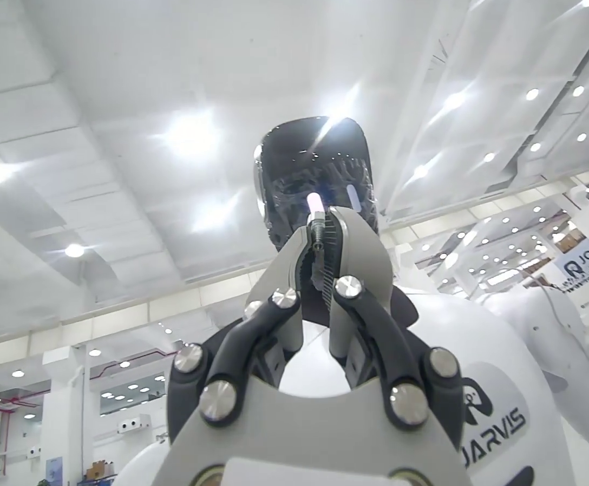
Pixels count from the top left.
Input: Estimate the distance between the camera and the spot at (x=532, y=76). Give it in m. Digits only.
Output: 3.41
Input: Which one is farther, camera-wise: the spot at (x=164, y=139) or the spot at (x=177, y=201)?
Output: spot at (x=177, y=201)
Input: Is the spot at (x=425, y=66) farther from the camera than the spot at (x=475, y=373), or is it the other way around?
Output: spot at (x=425, y=66)
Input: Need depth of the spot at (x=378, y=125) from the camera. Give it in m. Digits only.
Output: 3.84
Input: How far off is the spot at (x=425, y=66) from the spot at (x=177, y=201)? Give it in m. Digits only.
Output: 4.04
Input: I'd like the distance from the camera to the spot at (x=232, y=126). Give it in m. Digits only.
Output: 3.55
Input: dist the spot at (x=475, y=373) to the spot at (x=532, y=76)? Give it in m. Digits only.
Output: 5.44
